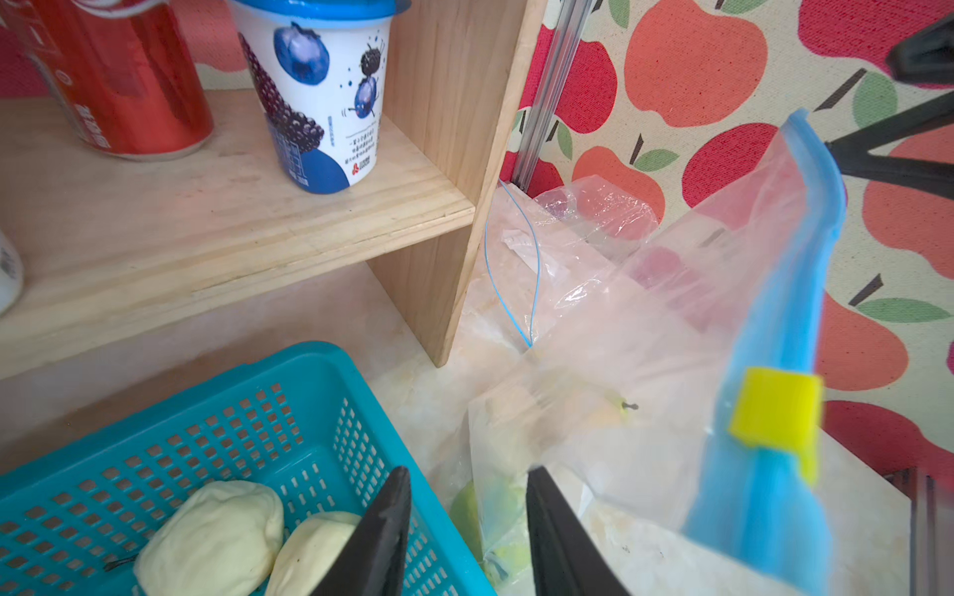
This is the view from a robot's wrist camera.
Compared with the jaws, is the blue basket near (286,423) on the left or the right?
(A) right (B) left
(B) left
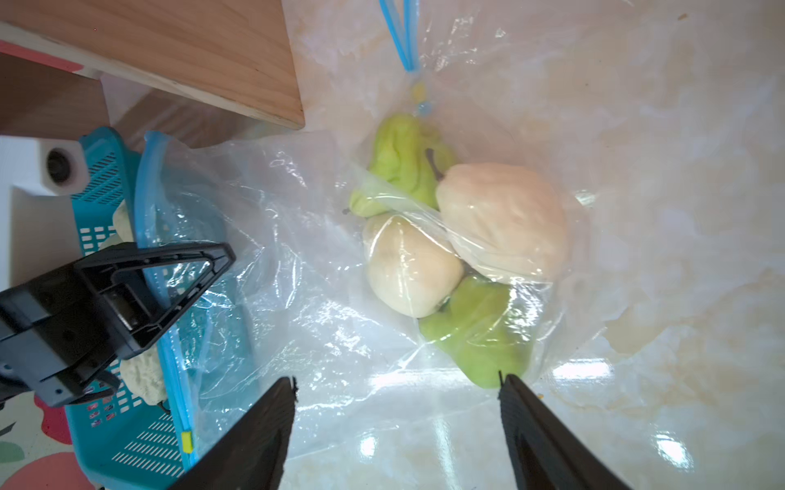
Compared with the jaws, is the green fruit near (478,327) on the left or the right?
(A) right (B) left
(A) right
